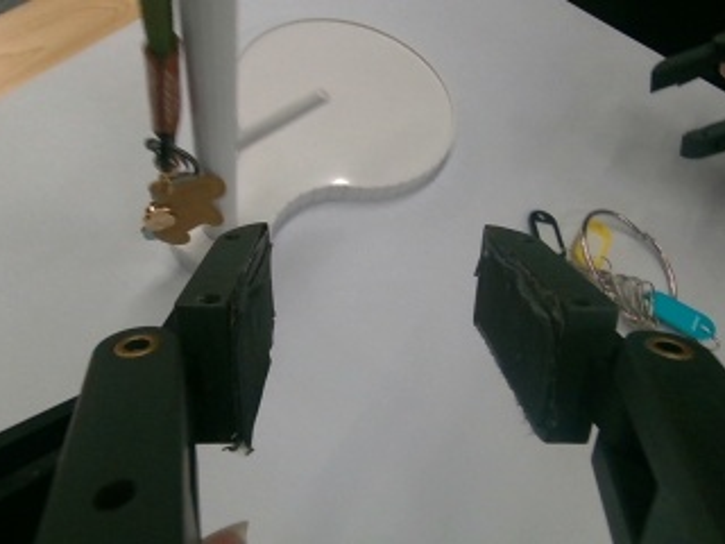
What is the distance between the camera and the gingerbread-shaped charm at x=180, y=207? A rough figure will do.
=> approx. 23 cm
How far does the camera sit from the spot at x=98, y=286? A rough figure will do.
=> approx. 26 cm
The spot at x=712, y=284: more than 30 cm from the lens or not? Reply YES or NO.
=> YES
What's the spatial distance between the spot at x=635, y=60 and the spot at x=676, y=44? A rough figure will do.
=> approx. 11 cm
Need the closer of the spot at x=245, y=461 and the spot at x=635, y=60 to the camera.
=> the spot at x=245, y=461
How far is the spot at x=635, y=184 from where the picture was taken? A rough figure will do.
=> approx. 40 cm
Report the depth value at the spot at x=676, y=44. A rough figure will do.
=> approx. 55 cm
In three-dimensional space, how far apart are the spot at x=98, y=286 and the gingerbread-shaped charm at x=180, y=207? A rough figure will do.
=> approx. 8 cm
